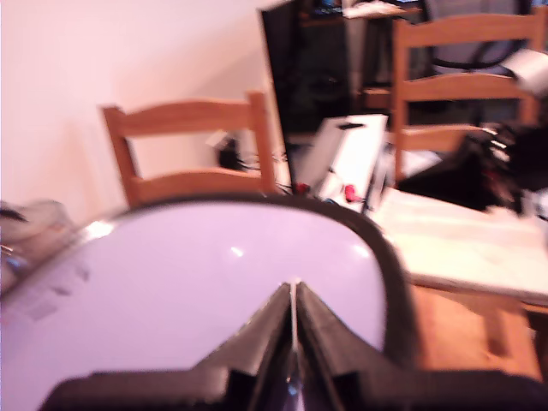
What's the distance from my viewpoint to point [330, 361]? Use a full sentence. The scene depth at point [330, 361] is 3.2 inches.
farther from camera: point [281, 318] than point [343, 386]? Yes
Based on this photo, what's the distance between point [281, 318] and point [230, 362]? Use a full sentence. A straight line from point [281, 318] to point [230, 362] would be 1.0 inches long.
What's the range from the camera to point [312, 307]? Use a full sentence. The z-distance from the camera to point [312, 307] is 4.3 inches.
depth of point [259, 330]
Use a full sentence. From the lens, point [259, 330] is about 3.8 inches away.
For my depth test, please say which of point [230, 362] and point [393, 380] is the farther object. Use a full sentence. Of point [230, 362] and point [393, 380], the one sitting further away is point [230, 362].
